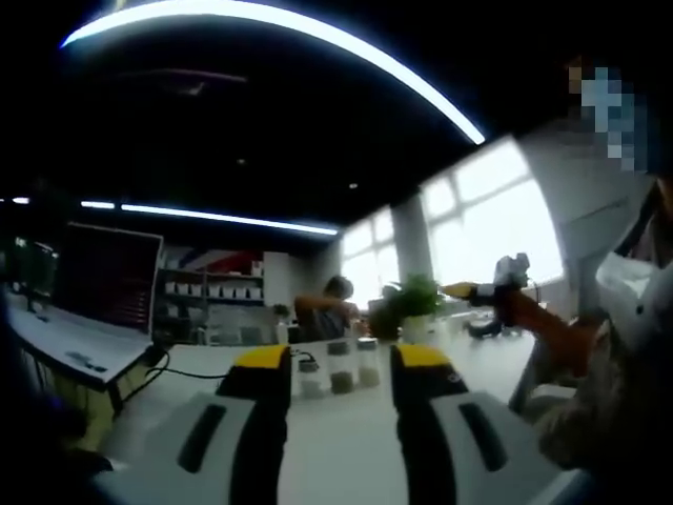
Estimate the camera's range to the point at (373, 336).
about 1.31 m
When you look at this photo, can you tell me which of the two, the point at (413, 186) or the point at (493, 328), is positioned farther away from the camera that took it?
the point at (413, 186)
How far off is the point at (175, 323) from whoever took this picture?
about 3.68 m
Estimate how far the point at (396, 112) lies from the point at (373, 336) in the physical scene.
about 2.41 m
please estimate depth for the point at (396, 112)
about 2.20 m
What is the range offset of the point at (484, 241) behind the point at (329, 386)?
about 1.77 m
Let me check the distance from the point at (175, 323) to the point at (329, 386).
about 5.08 m
